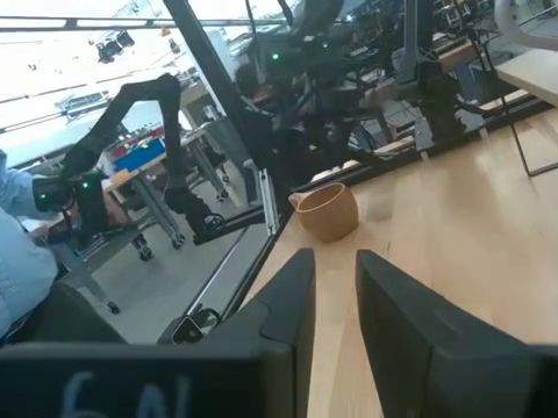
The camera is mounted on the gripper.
<question>the spot at (x=530, y=141) or the spot at (x=19, y=79) nearer to camera</question>
<answer>The spot at (x=530, y=141)</answer>
<question>I'd like to know how much farther the spot at (x=69, y=53) is than the spot at (x=374, y=225) from where the camera is. Answer in centimeters.</question>
<answer>343.8 cm</answer>
<question>Say the depth of the spot at (x=308, y=88). Answer in centimeters.</question>
<answer>60.1 cm</answer>
<question>Need the farther of the spot at (x=435, y=216) and the spot at (x=402, y=379) from the camera.</question>
<answer>The spot at (x=435, y=216)</answer>
<question>Q: distance between the spot at (x=69, y=53) and the spot at (x=530, y=141)? Answer in centimeters.</question>
<answer>454.1 cm</answer>
